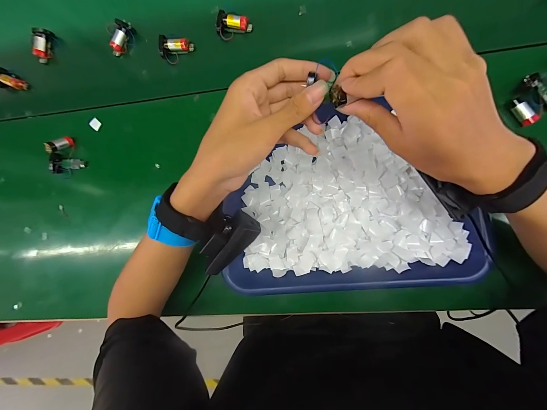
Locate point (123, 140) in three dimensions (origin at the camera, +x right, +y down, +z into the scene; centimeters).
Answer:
(-24.1, -10.3, 40.4)

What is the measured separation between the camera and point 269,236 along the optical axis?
0.36m

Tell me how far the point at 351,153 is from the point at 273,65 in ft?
0.56

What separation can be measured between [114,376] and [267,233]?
22.3cm

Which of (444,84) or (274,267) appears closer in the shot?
(444,84)

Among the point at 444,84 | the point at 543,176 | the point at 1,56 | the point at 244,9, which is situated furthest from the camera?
the point at 1,56

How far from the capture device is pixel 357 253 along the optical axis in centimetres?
33.4

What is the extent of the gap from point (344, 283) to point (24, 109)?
61.0 centimetres

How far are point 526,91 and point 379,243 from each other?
0.876 feet

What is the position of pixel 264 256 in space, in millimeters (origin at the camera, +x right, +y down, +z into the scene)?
(-13, 73, 355)

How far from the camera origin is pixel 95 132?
0.41 m

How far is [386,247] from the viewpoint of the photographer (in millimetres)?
333

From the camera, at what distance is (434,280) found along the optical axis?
0.30m

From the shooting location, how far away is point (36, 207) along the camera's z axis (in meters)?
0.42

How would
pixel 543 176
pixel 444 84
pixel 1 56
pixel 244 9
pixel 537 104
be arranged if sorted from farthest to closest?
pixel 1 56, pixel 244 9, pixel 537 104, pixel 543 176, pixel 444 84

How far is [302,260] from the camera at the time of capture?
0.34 m

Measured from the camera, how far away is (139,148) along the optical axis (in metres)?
0.40

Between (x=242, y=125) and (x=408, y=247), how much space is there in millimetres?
270

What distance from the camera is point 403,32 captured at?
0.539 ft

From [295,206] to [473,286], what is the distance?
0.26m

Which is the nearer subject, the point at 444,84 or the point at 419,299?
the point at 444,84

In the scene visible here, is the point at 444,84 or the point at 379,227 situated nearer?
the point at 444,84

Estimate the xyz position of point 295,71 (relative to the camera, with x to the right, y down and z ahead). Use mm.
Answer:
(19, -117, 221)
